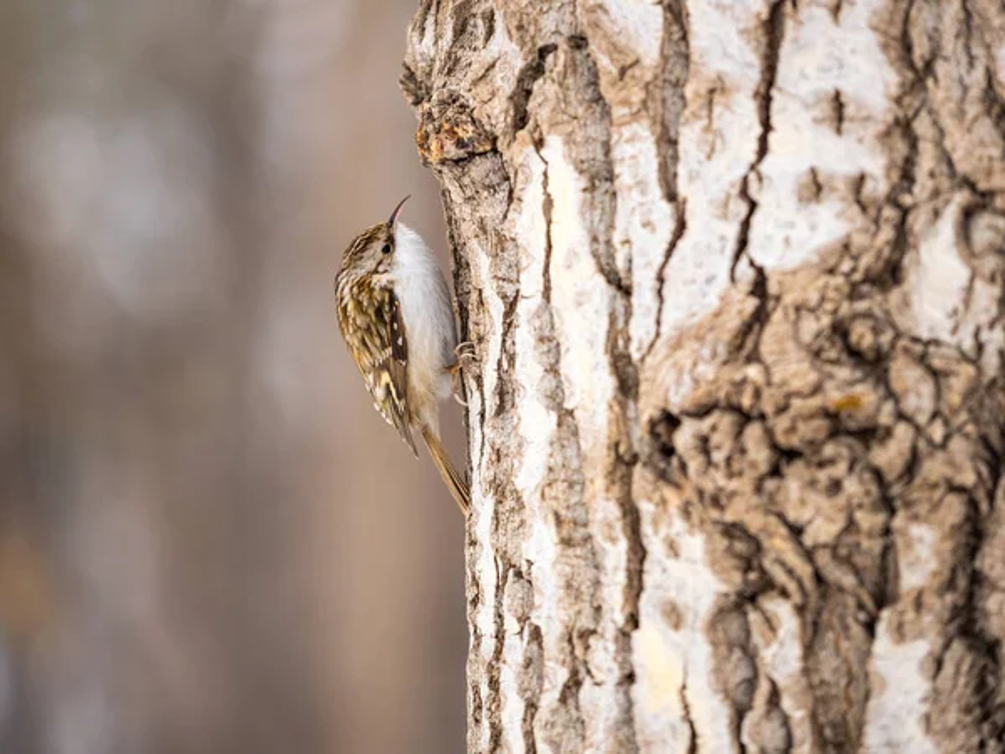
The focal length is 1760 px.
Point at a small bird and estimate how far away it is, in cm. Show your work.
Pixel: (402, 334)
Endpoints: (372, 227), (466, 515)
Size in the image = √((466 − 372)² + (515 − 227)²) = 303 px
Actual size ≈ 11.2 cm
Distance = focal length × actual size / size in the image = 1760 × 11.2 / 303 = 65.1 cm
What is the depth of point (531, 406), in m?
0.438
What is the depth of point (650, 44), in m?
0.414
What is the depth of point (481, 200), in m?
0.454
